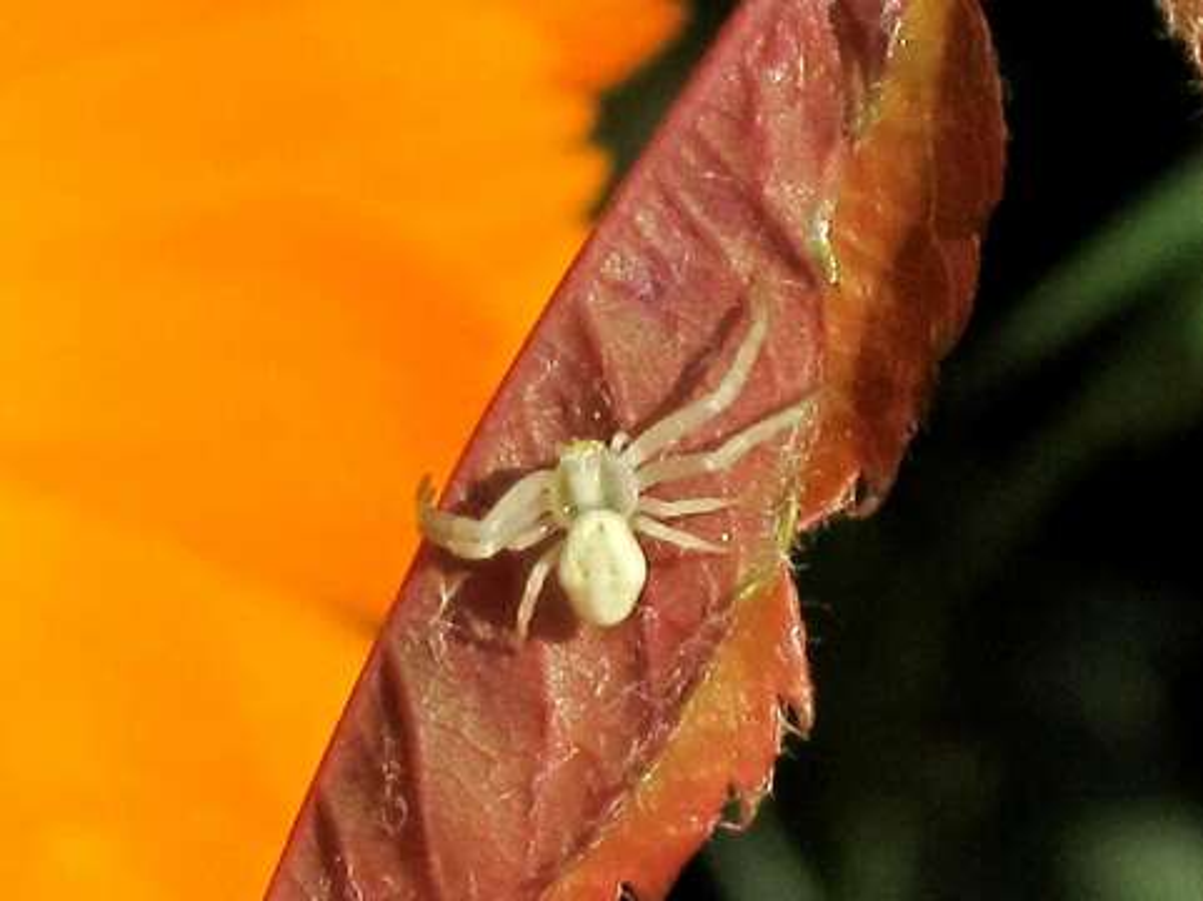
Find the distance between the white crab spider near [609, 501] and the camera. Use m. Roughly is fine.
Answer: 0.11 meters.
